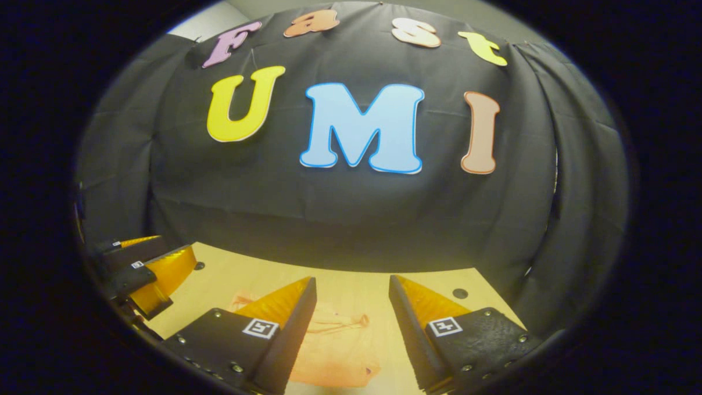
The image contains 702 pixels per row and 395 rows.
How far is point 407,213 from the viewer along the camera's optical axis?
0.54m

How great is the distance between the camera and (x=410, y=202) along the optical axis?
52.8cm

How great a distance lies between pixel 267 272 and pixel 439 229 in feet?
1.87

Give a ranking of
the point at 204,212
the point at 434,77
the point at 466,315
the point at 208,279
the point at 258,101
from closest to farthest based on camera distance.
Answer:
the point at 466,315
the point at 208,279
the point at 434,77
the point at 258,101
the point at 204,212

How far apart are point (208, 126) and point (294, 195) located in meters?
0.47

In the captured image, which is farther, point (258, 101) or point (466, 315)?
point (258, 101)

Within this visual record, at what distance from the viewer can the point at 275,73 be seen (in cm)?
46.1

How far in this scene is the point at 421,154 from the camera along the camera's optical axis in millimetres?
494

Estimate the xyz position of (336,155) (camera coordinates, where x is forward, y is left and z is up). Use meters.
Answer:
(0.516, 0.041, 0.137)

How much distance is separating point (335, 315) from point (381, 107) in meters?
0.64

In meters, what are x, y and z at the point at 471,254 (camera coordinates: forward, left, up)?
(0.546, -0.441, -0.237)

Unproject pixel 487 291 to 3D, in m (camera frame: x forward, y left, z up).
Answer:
(0.399, -0.442, -0.345)

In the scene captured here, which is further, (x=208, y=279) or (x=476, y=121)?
(x=476, y=121)

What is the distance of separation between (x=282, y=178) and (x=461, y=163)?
553mm

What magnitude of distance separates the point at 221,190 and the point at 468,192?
83.7 centimetres

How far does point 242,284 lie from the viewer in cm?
41.3

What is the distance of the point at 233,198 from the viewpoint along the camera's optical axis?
0.55 meters

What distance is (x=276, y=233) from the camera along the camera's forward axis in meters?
0.57

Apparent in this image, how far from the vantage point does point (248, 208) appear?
0.56m

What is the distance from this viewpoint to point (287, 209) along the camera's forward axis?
21.91 inches

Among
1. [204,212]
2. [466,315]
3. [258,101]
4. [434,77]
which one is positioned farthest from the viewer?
[204,212]

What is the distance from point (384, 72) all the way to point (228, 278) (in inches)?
33.95
